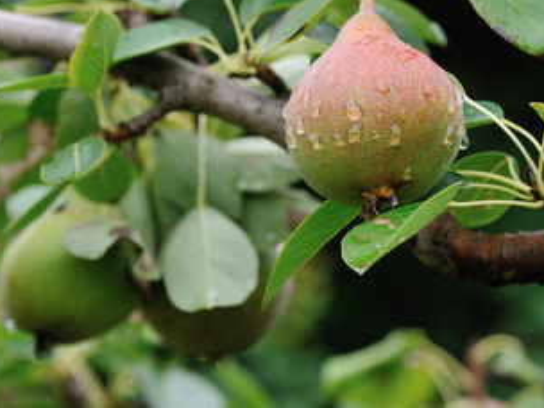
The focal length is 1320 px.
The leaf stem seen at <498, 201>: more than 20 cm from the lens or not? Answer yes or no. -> Yes.
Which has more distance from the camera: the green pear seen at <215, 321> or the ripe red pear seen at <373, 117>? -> The green pear.
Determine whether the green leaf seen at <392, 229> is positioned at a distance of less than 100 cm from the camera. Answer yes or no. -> Yes.
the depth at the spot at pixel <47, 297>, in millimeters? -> 582 mm.
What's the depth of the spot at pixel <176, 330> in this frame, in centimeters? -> 60.9 cm.
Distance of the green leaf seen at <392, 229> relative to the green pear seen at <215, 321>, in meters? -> 0.210 m.
